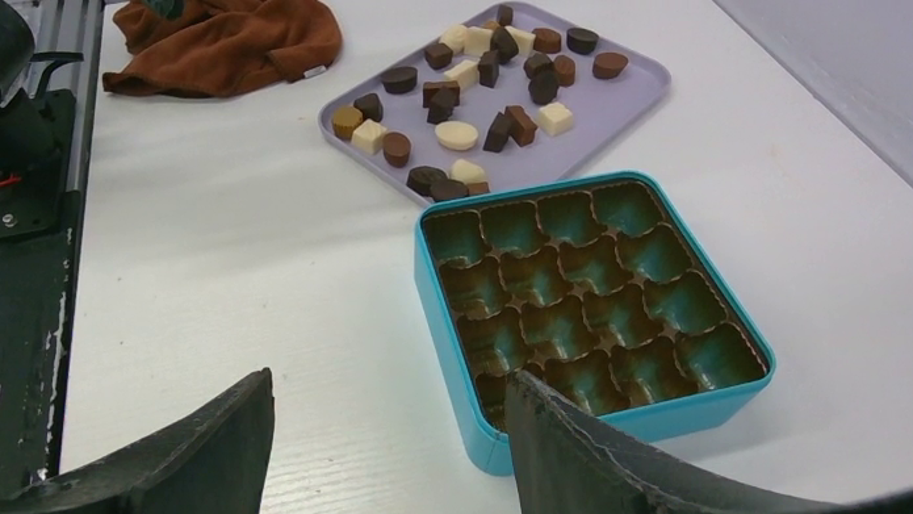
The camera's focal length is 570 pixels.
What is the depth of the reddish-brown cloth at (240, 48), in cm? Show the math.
True span ≈ 22.7 cm
Opposite edges: (128, 48), (340, 48)
Apparent span = 340 − 128 = 212 px
Depth = focal length × true span ÷ apparent span = 570 × 22.7 ÷ 212 = 61.0 cm
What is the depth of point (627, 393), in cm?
35.9
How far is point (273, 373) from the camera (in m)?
0.398
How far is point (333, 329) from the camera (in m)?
0.418
